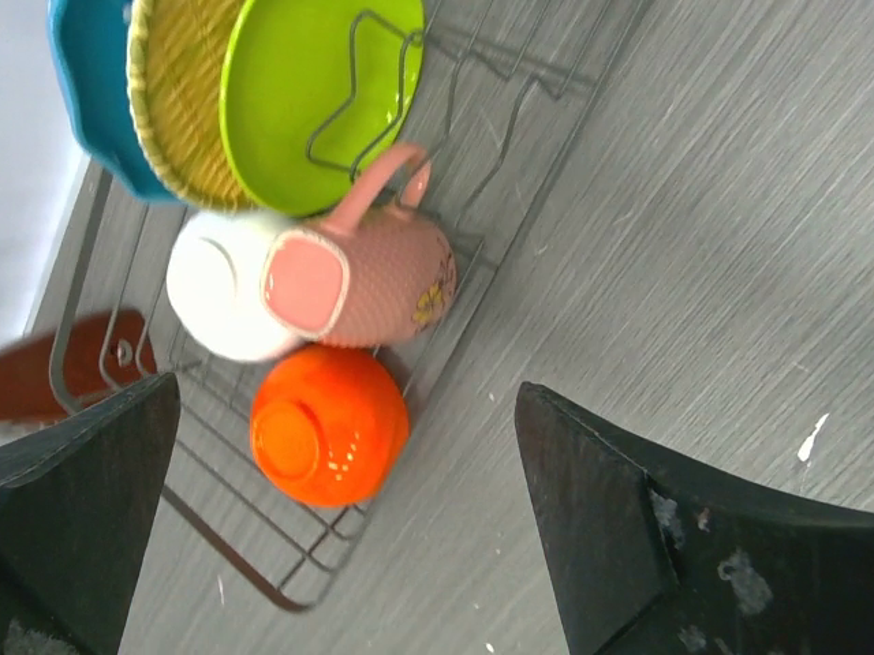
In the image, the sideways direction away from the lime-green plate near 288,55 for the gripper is right.
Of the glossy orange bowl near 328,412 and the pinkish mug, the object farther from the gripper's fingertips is the glossy orange bowl.
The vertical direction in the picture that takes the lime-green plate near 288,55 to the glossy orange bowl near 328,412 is down.
